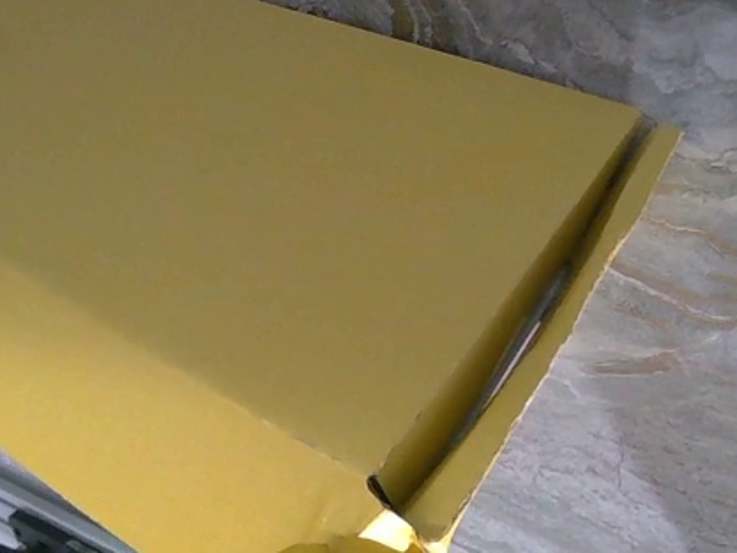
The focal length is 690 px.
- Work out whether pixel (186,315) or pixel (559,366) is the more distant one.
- pixel (559,366)
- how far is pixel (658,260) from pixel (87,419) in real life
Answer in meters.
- 0.155 m
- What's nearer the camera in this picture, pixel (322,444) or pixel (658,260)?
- pixel (322,444)
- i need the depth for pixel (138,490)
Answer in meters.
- 0.116 m
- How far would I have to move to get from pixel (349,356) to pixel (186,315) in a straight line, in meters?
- 0.027 m
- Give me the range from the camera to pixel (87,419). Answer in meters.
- 0.117 m
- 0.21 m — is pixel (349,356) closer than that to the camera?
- yes
